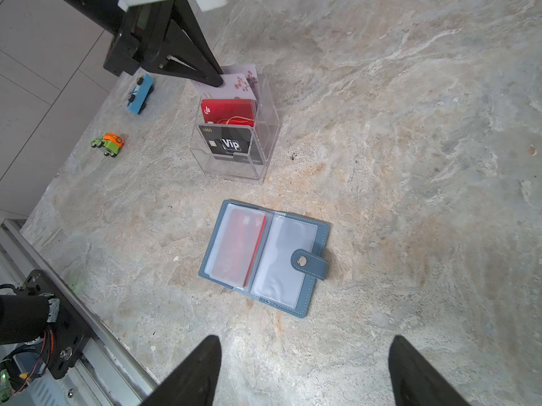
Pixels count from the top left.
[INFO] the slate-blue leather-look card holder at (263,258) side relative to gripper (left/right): left
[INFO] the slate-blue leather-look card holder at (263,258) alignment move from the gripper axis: left: 1.7 inches and down: 3.1 inches
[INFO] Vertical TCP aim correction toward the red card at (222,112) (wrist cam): up
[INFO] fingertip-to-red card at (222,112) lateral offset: left: 4.0 inches
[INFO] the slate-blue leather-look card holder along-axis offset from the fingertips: 6.6 inches
